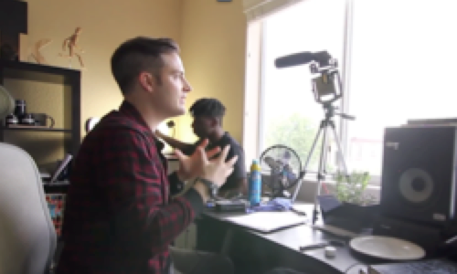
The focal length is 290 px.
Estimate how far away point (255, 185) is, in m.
1.613
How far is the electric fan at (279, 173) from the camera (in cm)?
176.7
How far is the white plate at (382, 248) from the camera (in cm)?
97.2
